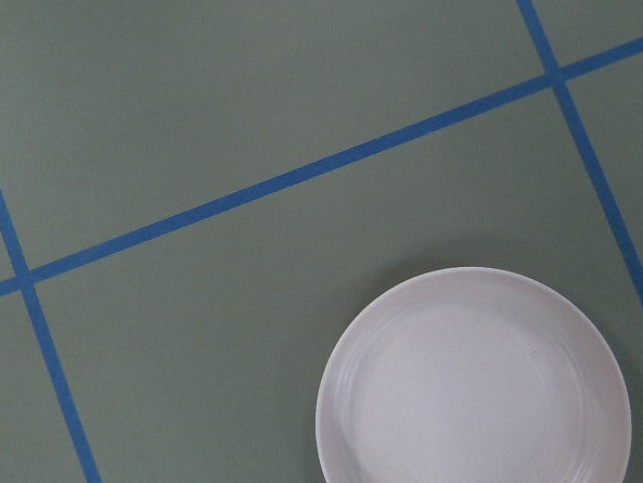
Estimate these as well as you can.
**Range to the wide pink plate at (475, 386)? Don't guess: give 'NOT_FOUND' if it isn't shown.**
0.342 m

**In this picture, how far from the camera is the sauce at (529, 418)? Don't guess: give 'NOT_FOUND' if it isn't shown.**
NOT_FOUND

**the spot at pixel (267, 102) further than 0.2 m from cam
Reply YES or NO.**
YES

**Not the pixel distance, the real one: how far is the spot at pixel (349, 21) from the spot at pixel (387, 172)?**
0.111 m

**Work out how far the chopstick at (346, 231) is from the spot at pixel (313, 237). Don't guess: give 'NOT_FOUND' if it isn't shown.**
NOT_FOUND

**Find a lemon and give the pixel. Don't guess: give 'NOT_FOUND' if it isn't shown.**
NOT_FOUND

